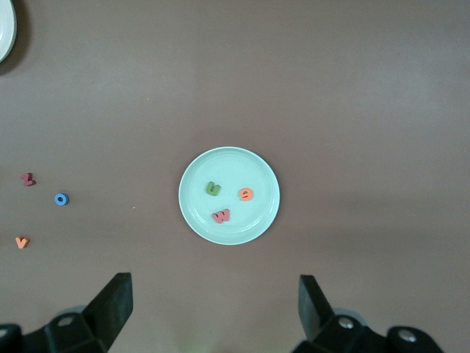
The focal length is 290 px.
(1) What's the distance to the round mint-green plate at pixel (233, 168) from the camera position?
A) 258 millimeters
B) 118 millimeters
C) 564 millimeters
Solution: C) 564 millimeters
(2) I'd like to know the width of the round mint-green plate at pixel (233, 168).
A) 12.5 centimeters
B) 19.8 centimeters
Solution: B) 19.8 centimeters
